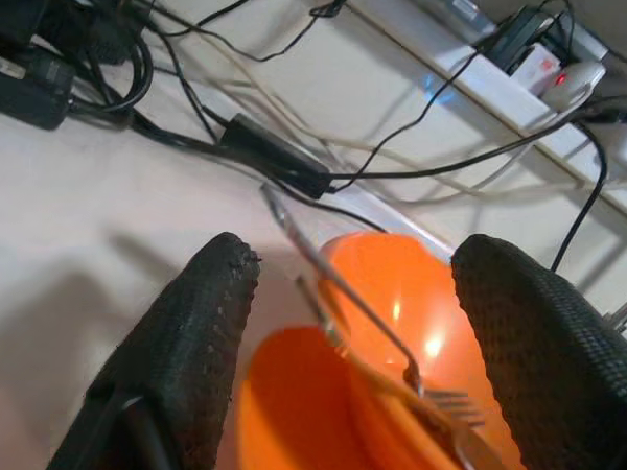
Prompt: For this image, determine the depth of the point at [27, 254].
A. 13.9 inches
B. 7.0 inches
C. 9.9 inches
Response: B.

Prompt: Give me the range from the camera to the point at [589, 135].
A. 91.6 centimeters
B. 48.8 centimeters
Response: B.

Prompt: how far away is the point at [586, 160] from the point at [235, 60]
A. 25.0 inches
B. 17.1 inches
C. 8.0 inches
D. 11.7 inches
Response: B.

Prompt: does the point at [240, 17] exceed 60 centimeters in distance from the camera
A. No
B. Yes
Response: A.

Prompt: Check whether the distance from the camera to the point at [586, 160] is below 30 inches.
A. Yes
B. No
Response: A.

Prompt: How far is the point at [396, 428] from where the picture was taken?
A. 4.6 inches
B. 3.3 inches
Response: A.

